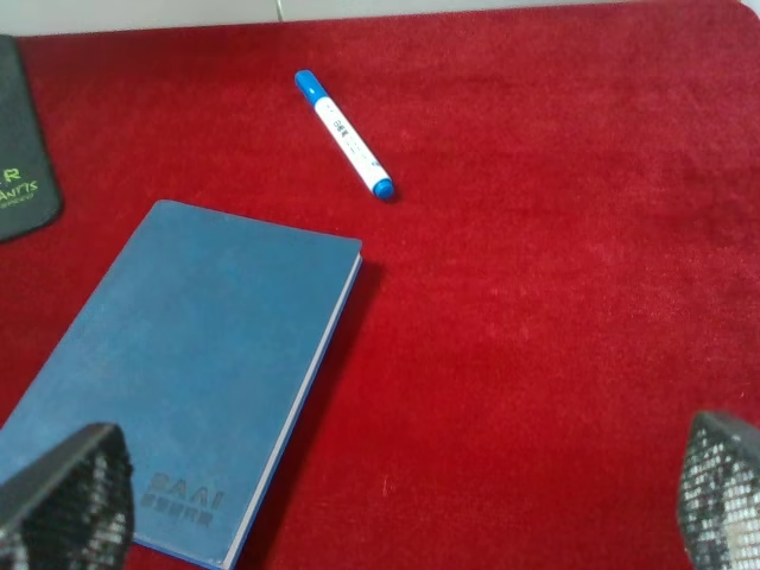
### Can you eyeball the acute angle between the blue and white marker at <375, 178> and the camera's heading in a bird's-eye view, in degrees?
24°

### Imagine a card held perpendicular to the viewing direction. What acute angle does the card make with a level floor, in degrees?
36°

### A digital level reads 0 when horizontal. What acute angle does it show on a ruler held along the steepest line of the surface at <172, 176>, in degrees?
0°

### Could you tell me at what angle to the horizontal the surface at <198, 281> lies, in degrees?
2°

